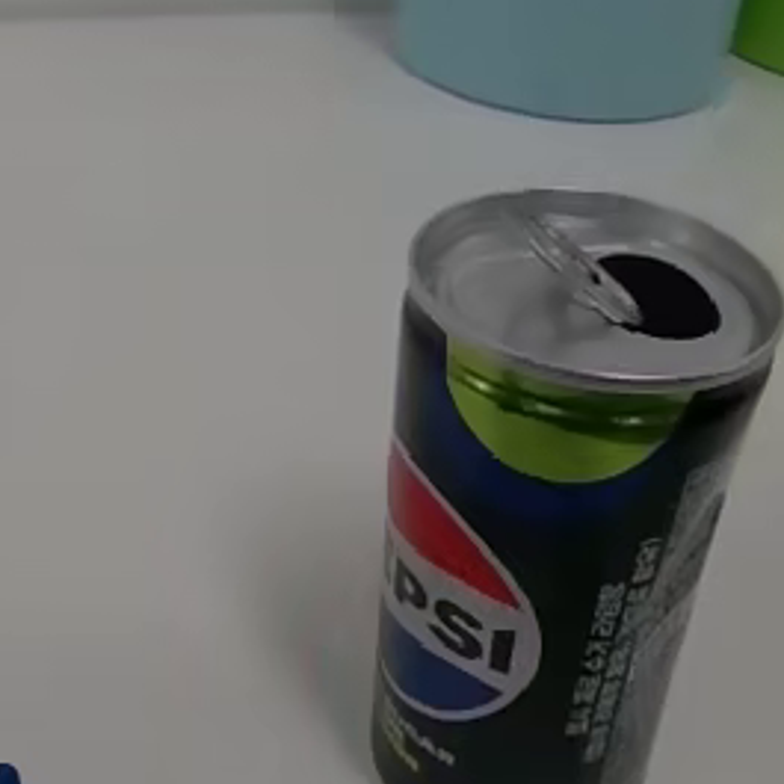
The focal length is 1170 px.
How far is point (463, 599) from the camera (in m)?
0.166
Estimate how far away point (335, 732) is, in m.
0.214
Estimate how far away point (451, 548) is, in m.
0.162
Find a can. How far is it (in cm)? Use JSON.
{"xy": [560, 531], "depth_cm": 15.3}
